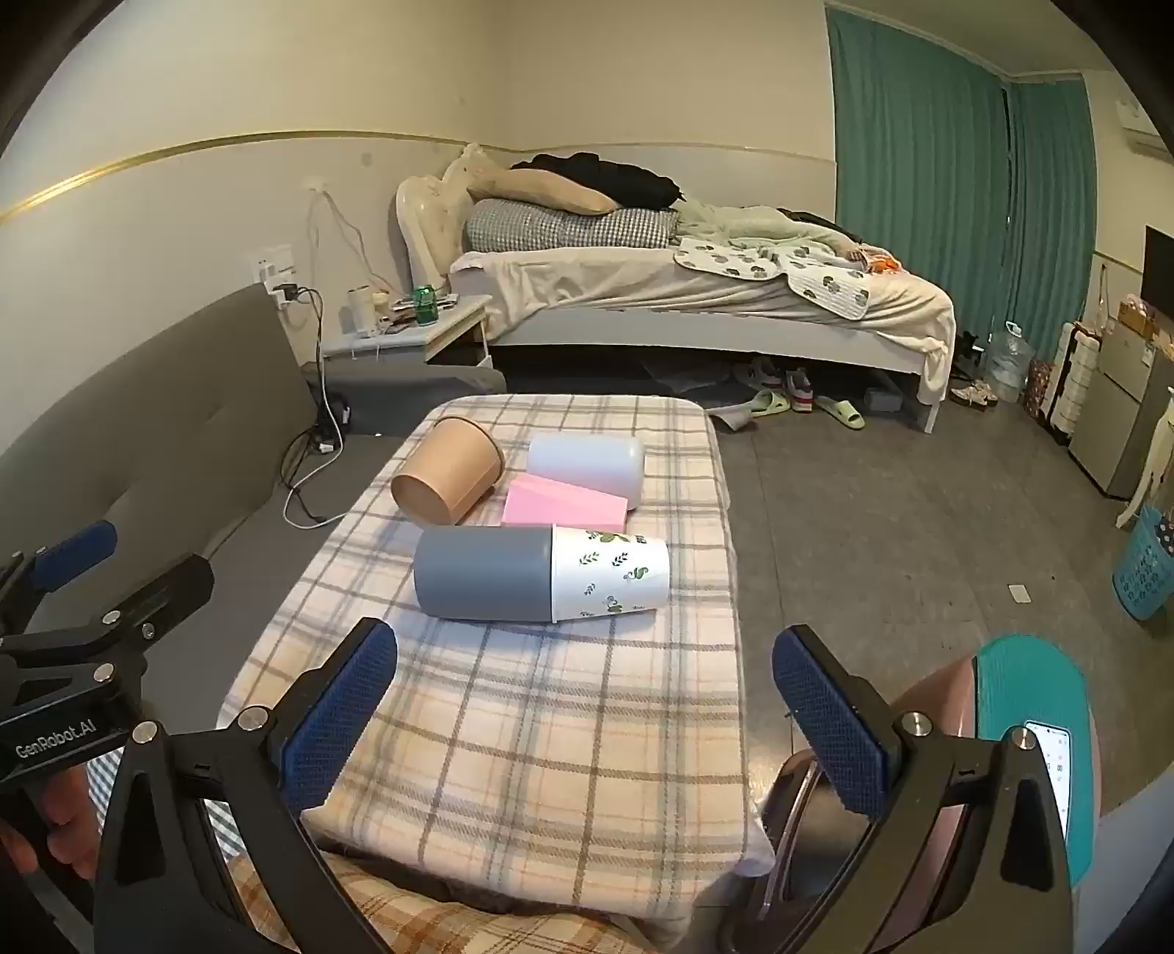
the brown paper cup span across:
8cm.
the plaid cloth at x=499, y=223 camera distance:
158cm.
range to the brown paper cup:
40cm.
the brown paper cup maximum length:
11cm.
